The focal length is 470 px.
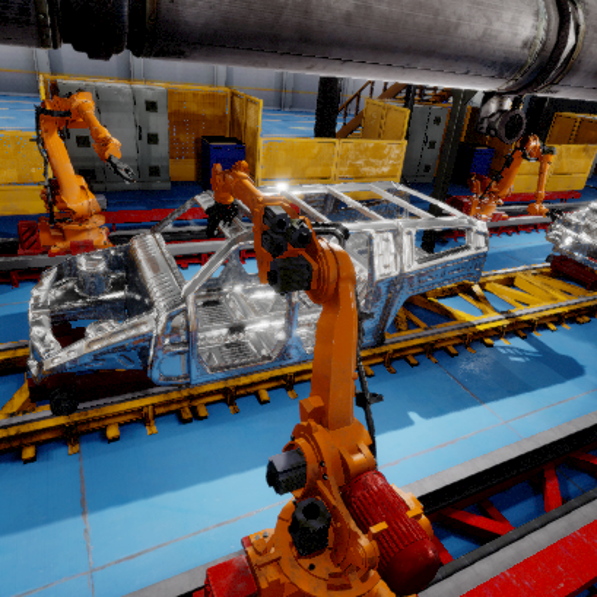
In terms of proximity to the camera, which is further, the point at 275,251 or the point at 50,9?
the point at 275,251

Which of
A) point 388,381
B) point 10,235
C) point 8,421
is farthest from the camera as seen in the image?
point 10,235

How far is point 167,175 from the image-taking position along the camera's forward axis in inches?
428

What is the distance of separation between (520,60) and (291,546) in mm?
2798

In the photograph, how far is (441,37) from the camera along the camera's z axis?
6.12 feet

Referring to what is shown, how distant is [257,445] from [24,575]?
190 centimetres

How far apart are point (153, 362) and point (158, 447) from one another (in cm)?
83

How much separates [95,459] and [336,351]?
2.57 meters

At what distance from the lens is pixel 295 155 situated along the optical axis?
34.8ft

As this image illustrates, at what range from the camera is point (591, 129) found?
15098mm

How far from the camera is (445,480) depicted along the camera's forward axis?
372 cm

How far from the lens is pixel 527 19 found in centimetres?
200

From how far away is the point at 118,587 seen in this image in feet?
10.6

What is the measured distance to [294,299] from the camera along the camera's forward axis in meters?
4.33

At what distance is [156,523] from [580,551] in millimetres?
2964

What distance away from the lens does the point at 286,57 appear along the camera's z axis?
1734 mm

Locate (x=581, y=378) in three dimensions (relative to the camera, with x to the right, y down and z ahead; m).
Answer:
(3.57, 1.00, 5.77)

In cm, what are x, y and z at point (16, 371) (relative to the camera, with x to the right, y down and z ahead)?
(-292, 75, 502)

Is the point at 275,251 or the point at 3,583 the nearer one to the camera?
the point at 275,251

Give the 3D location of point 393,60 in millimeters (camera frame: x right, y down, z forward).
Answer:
(395, -986, 1881)

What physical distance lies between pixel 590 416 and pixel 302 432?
11.0ft

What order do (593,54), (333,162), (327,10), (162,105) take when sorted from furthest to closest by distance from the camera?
1. (333,162)
2. (162,105)
3. (593,54)
4. (327,10)

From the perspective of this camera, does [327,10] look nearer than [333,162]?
Yes
